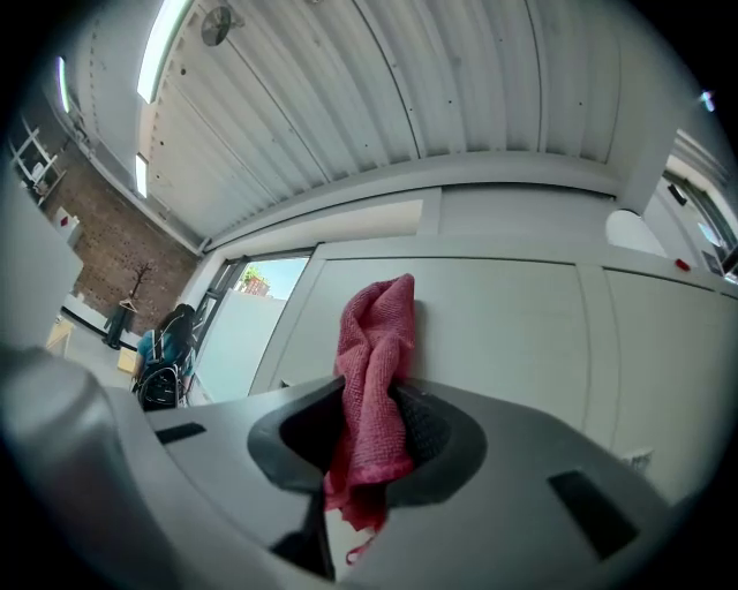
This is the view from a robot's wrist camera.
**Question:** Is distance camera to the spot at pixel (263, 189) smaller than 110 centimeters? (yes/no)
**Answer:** no

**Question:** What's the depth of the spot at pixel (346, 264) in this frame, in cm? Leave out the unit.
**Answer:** 19.9

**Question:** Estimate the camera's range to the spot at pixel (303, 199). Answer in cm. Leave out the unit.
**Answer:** 130.4

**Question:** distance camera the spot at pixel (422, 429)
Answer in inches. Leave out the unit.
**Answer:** 2.7

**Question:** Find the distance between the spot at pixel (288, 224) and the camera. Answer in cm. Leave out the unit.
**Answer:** 146.3

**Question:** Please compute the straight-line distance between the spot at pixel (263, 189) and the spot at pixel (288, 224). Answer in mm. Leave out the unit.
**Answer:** 534

